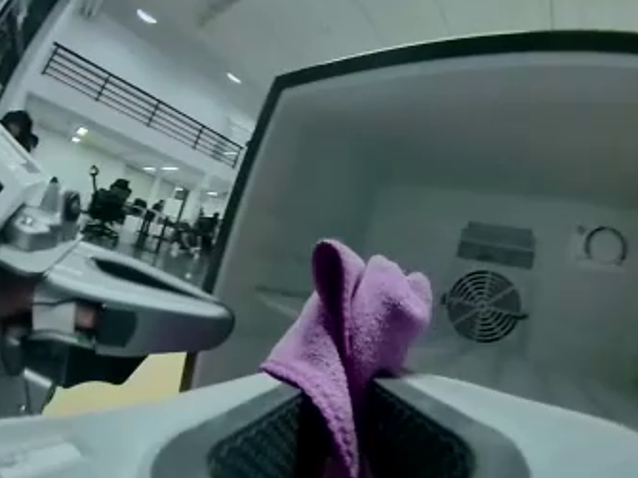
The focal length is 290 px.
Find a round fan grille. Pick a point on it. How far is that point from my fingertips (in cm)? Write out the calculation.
Where the fingertips would meet: pixel (331, 358), depth ≈ 10.7 cm
Round fan grille: pixel (482, 299), depth ≈ 30.0 cm
Ahead = object depth - fingertip depth = 30.0 - 10.7 = 19.3 cm
Right of the fingertips ≈ 15.7 cm
Down from the fingertips ≈ 3.3 cm
Total distance = sqrt(ahead^2 + right^2 + down^2) = sqrt(19.3^2 + 15.7^2 + 3.3^2) = 25.1 cm
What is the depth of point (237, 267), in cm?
24.8
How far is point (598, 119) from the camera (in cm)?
15.6
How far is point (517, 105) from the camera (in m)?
0.180
